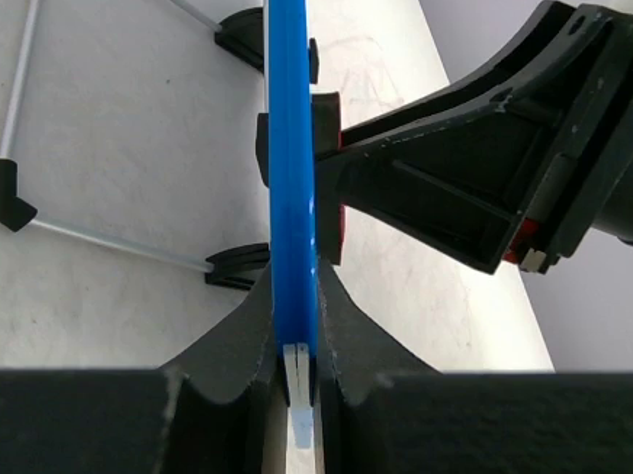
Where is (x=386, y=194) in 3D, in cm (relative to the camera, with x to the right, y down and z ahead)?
(2.6, -1.6, 22.0)

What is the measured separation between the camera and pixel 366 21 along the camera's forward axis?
21.25 inches

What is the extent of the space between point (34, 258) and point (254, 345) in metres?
0.147

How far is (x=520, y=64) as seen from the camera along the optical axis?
22.6 centimetres

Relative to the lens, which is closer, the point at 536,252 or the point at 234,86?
the point at 536,252

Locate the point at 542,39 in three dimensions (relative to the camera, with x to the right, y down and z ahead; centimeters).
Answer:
(8.9, -7.8, 22.1)

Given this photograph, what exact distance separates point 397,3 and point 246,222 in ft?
1.446

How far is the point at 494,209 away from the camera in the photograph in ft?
0.690

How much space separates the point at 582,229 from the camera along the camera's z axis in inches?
7.91

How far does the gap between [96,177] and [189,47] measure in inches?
4.43

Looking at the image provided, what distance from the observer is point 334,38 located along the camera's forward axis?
0.466m

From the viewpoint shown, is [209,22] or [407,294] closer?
[209,22]

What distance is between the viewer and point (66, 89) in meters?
0.234

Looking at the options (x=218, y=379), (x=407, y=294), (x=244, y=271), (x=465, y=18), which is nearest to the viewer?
(x=218, y=379)

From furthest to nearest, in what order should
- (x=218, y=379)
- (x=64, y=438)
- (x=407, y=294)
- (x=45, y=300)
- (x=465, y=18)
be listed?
(x=465, y=18), (x=407, y=294), (x=45, y=300), (x=218, y=379), (x=64, y=438)

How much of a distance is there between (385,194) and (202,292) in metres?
0.101

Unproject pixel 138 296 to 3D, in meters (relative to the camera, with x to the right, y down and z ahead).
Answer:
(-0.075, 0.025, 0.235)

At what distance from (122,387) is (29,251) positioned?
19.1 centimetres

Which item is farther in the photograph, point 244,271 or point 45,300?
point 244,271

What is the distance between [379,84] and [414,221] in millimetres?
327

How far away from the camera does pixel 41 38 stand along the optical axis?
0.230 metres

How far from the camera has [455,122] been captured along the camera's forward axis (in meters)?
0.206

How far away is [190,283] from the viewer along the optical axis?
0.856 ft
